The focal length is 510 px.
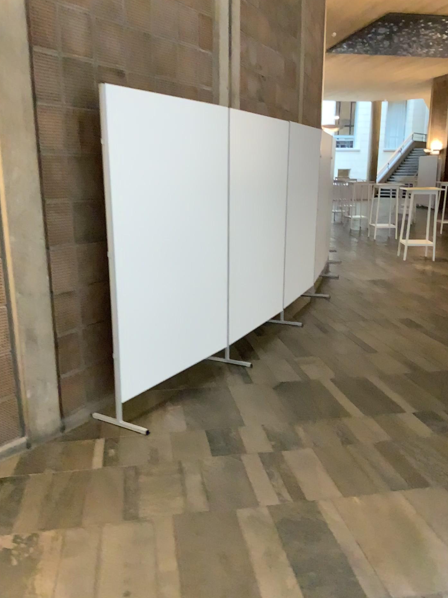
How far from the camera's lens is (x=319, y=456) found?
9.04 ft

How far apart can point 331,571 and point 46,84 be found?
8.60 ft

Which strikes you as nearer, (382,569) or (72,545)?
(382,569)

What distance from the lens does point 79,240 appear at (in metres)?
3.00

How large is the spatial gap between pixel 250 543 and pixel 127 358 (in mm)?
1380

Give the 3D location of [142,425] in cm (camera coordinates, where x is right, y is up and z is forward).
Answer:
(-50, -77, 311)

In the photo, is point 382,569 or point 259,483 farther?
point 259,483

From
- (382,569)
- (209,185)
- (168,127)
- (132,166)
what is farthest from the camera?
(209,185)

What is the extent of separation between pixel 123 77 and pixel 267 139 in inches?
64.0

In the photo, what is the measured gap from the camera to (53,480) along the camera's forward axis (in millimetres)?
2563

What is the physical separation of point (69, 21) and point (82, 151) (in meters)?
0.66

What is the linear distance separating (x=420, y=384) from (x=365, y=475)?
4.37 ft

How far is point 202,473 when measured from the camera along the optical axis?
2.61m

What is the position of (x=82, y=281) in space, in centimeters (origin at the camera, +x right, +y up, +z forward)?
(-85, 11, 307)

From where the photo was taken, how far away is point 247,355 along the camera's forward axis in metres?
4.22

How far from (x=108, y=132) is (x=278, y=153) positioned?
7.49 feet

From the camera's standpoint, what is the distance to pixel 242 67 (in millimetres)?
4351

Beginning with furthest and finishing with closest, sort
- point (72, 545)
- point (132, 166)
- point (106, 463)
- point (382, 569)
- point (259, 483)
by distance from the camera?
point (132, 166) > point (106, 463) > point (259, 483) > point (72, 545) > point (382, 569)

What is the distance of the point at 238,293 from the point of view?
417 centimetres

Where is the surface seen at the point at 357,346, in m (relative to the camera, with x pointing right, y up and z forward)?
(1.17, -0.41, 4.46)

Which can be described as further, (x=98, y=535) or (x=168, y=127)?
(x=168, y=127)

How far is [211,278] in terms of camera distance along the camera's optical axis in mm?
3787

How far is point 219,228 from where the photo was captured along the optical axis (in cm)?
378
